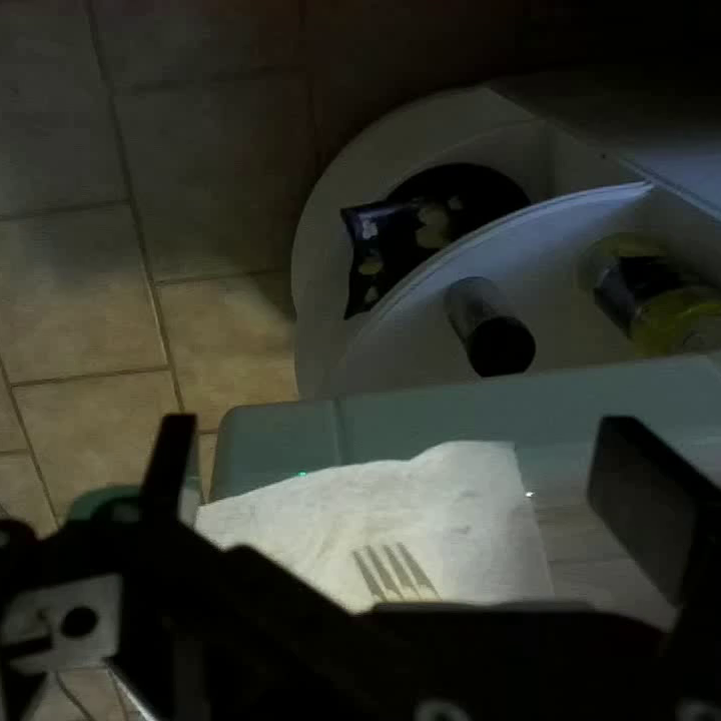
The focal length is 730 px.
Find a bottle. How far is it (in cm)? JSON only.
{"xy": [662, 303], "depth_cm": 46.2}
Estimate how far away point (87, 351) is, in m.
1.310
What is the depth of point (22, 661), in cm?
11.0
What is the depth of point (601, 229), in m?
0.556
